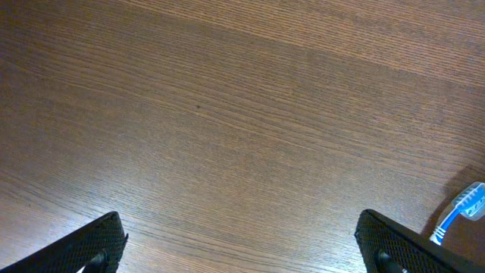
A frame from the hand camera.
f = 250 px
The arm's lateral step to align the jaws with the toothbrush is 23.2 cm to the right.
The approach depth from the fingertips to the toothbrush is about 12.5 cm.
